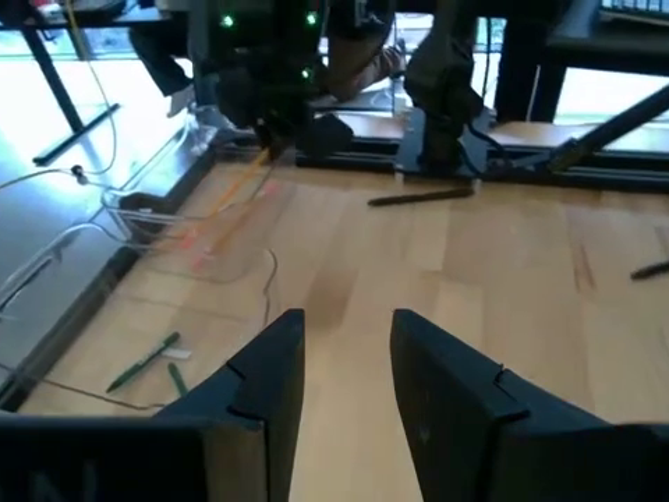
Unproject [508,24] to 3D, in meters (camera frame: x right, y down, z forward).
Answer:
(0.326, -0.427, 0.870)

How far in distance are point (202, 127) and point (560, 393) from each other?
0.679 m

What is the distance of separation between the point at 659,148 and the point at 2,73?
4.951 metres

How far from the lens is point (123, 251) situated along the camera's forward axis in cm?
56.8

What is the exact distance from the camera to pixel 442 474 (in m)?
0.081

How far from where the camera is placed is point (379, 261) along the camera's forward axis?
54.8cm

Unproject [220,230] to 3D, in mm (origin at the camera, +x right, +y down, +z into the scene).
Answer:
(-156, -27, 609)

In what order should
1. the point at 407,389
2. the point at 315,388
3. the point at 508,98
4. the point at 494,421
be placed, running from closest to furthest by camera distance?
1. the point at 494,421
2. the point at 407,389
3. the point at 315,388
4. the point at 508,98

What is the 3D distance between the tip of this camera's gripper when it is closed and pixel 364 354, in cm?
35.3

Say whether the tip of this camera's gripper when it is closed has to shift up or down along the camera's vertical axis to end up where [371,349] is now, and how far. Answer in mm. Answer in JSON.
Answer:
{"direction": "down", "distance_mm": 79}

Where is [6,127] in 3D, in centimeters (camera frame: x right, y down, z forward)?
(-234.4, -88.1, 307.0)

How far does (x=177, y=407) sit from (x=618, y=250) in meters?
0.585

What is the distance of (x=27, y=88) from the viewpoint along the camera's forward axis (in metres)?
3.583

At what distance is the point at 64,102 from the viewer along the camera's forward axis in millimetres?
2791

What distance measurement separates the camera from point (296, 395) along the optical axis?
3.35 inches

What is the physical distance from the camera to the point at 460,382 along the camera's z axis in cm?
7.1

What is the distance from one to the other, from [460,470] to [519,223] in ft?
1.810

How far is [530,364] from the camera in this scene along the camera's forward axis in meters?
0.430

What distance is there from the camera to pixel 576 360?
1.414ft

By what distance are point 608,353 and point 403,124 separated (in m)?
0.479

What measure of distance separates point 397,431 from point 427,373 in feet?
1.100

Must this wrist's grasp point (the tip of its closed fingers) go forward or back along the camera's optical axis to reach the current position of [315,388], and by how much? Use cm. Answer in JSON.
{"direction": "forward", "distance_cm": 31.8}

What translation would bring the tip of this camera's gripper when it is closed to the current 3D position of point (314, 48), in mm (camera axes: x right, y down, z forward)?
(-24, -220, 335)

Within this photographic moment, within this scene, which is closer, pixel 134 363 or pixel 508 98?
pixel 134 363

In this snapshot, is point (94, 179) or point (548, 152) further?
point (94, 179)

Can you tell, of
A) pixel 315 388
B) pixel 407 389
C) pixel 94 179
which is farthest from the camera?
pixel 94 179

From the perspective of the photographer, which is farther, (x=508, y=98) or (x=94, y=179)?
(x=94, y=179)
